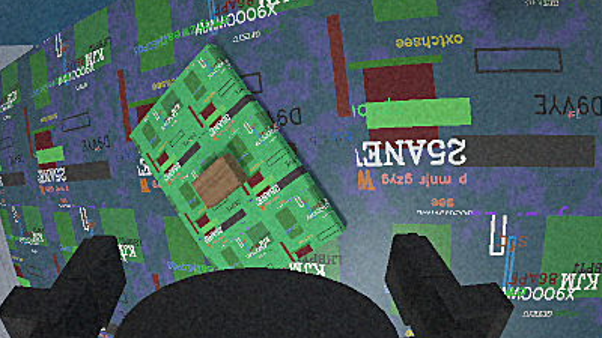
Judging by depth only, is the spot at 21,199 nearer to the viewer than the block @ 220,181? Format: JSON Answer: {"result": false}
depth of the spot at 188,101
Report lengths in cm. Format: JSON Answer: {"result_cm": 34.8}
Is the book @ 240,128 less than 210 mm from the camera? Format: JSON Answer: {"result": false}
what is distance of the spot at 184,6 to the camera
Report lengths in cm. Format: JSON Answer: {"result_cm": 34.5}
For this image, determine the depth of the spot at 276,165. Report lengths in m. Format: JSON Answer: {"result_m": 0.325}
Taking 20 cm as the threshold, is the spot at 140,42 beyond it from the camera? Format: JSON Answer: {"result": true}
